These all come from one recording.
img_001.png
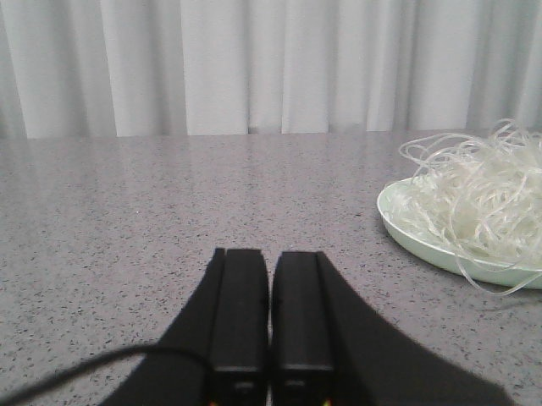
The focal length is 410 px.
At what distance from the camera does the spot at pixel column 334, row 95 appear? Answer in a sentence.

The camera is 72.0cm from the spot at pixel column 334, row 95.

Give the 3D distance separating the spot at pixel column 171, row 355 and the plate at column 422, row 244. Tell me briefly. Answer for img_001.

Just about 25.8cm.

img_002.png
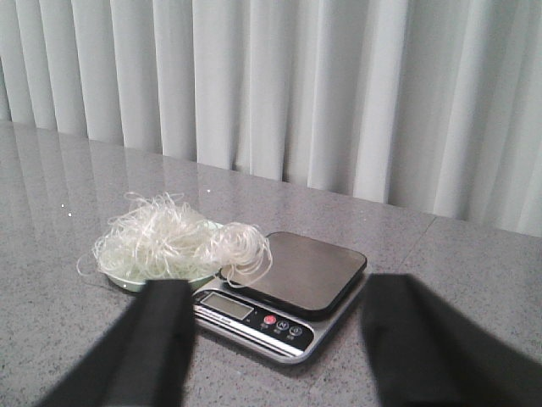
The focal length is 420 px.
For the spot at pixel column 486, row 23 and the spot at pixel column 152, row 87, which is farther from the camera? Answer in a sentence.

The spot at pixel column 152, row 87 sits farther back.

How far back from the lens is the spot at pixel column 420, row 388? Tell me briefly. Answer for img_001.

Roughly 6.2cm.

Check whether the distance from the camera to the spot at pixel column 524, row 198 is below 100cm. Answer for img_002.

yes

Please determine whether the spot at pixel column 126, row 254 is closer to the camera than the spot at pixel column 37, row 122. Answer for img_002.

yes

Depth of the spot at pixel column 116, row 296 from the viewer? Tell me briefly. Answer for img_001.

Somewhere near 28.1cm.

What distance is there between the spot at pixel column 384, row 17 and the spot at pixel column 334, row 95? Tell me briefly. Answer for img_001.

About 14.4cm.

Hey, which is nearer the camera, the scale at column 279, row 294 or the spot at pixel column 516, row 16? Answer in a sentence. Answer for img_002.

The closer one is the scale at column 279, row 294.

